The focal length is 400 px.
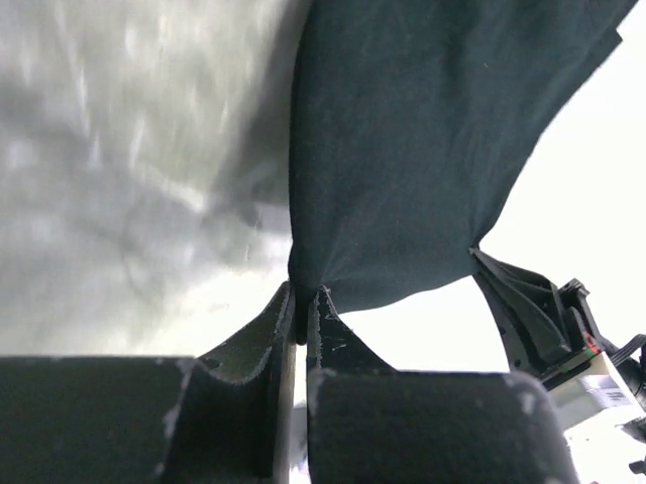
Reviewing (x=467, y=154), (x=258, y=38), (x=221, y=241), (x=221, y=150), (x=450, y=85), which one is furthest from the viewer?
(x=467, y=154)

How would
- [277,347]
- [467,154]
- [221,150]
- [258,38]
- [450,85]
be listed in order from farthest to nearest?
1. [467,154]
2. [450,85]
3. [221,150]
4. [258,38]
5. [277,347]

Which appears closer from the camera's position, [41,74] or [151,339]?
[41,74]

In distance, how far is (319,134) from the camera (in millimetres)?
179

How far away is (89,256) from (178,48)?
8.2 cm

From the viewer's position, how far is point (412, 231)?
0.295 m

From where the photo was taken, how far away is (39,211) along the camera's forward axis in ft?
0.405

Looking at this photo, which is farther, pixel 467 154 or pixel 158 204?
pixel 467 154

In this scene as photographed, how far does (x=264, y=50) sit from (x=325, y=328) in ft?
0.328

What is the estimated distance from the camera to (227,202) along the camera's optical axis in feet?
0.569

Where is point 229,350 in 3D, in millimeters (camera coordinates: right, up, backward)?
(-19, -22, -83)

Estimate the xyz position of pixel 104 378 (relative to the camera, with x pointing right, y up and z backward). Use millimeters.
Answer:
(-18, -11, -33)

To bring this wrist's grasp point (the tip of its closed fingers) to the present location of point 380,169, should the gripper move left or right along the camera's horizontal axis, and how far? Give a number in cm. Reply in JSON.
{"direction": "right", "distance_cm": 4.0}

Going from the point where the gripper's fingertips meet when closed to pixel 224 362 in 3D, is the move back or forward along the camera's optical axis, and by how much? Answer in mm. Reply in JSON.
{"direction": "back", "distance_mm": 75}

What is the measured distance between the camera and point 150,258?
0.166 metres

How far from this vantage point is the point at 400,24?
0.172 m

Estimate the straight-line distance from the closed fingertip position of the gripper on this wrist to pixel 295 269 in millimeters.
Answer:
9

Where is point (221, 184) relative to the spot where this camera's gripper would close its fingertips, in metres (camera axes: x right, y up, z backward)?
(-0.036, 0.043, -0.016)

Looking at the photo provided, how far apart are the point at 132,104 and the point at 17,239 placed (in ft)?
0.187

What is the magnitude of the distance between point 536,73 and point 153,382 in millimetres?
331

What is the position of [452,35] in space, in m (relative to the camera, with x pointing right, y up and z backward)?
(0.066, 0.106, -0.198)

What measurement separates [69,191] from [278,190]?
0.089m

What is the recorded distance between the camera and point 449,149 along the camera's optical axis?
0.264 m

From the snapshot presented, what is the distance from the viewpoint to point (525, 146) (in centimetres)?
34.9

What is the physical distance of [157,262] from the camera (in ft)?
0.557

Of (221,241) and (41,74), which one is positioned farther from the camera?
(221,241)

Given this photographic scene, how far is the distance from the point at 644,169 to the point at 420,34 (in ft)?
2.456
